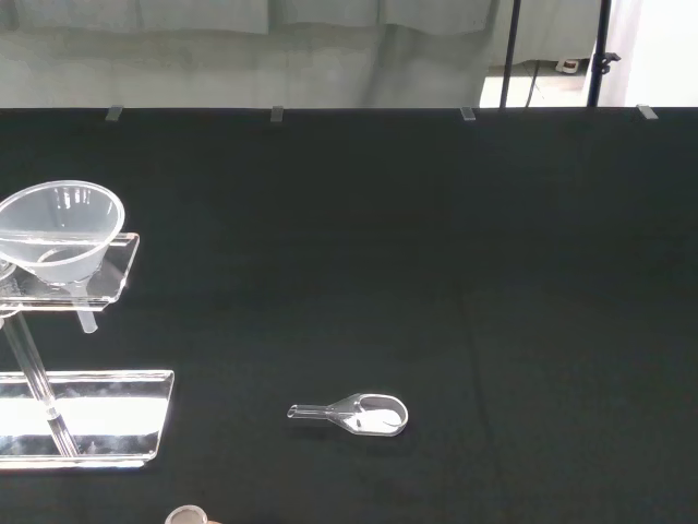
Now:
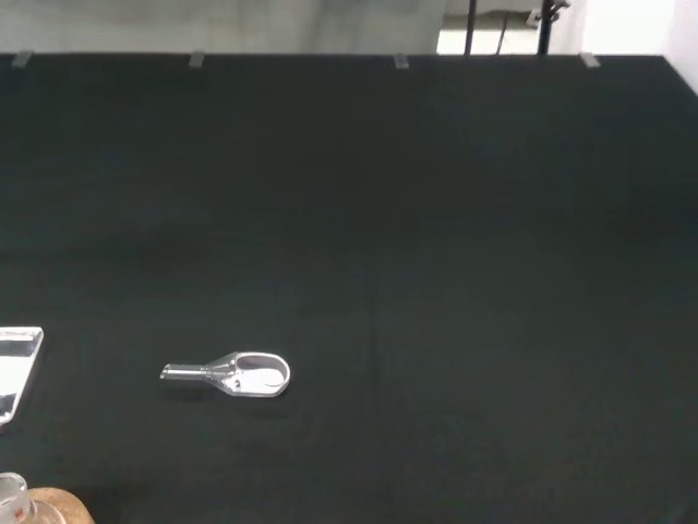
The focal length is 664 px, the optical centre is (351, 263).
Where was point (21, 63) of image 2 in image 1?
[113, 118]
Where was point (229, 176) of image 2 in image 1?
[322, 226]
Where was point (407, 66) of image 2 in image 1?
[474, 119]
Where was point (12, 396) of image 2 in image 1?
[155, 435]
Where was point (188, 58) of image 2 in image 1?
[268, 114]
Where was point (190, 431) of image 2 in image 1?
[321, 468]
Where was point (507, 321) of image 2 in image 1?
[603, 364]
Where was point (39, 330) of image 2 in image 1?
[171, 372]
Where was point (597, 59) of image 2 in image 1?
[653, 111]
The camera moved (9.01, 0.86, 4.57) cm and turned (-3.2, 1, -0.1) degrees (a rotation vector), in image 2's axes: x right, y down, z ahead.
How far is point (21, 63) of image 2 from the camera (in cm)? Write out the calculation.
In image 1: (113, 118)
Lens distortion: small
With the camera's turn undone = (113, 118) rotated by (3.2, -1, 0.1) degrees = (97, 77)
Parallax in x = 97 − 21 = 76 px
Pixels from centre = 97 − 351 = -254 px
Depth = (focal length × move right − pixels from centre × move ahead) / parallax = (664 × 9.01 − (-254) × 4.57) / 76 = (5982.64 − (-1160.78)) / 76 = 7143.42 / 76 = 94.0 cm
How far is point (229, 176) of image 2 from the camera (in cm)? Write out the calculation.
In image 1: (322, 226)
Lens distortion: small
With the camera's turn undone = (322, 226) rotated by (3.2, -1, 0.1) degrees = (310, 189)
Parallax in x = 310 − 229 = 81 px
Pixels from centre = 310 − 351 = -41 px
Depth = (focal length × move right − pixels from centre × move ahead) / parallax = (664 × 9.01 − (-41) × 4.57) / 81 = (5982.64 − (-187.37)) / 81 = 6170.01 / 81 = 76.2 cm
